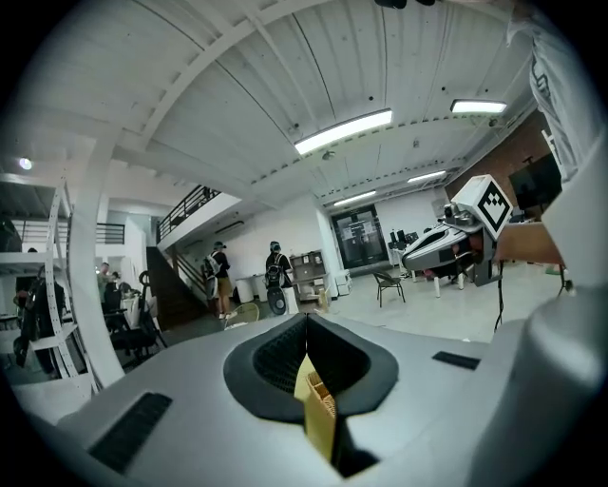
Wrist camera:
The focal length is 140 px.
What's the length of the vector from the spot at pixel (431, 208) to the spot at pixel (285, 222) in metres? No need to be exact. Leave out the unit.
5.4
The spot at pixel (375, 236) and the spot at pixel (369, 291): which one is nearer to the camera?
spot at pixel (369, 291)
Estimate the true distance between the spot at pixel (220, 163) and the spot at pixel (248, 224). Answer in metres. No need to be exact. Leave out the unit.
2.4
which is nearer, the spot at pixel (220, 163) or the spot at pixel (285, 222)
spot at pixel (220, 163)
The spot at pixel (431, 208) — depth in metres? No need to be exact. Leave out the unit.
4.3
